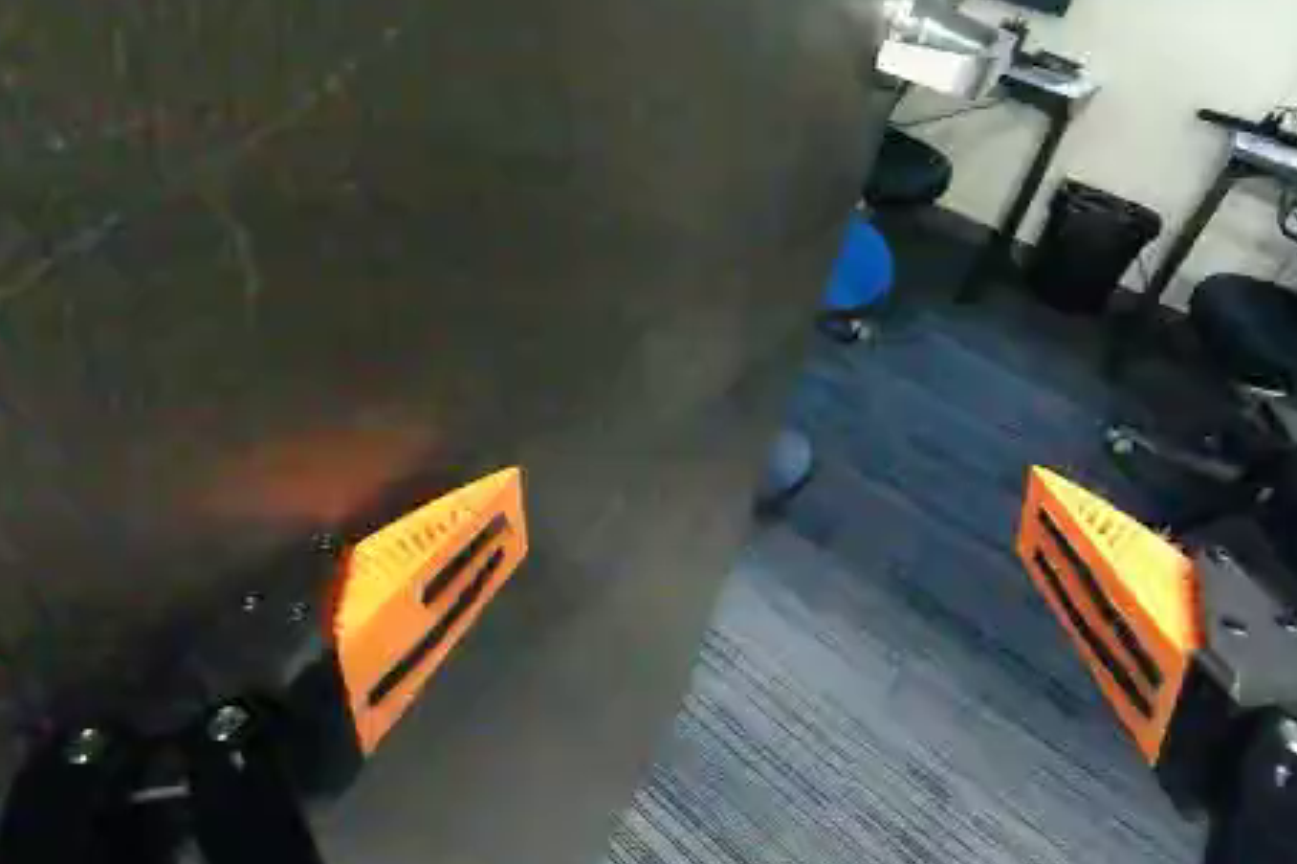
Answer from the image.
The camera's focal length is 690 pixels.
<question>longest dimension the black bin at (1088, 248)
A. 0.45 metres B. 0.81 metres C. 0.25 metres</question>
<answer>A. 0.45 metres</answer>
<question>How broad is the black bin at (1088, 248)?
A. 0.18 metres B. 0.55 metres C. 0.10 metres D. 0.31 metres</question>
<answer>D. 0.31 metres</answer>
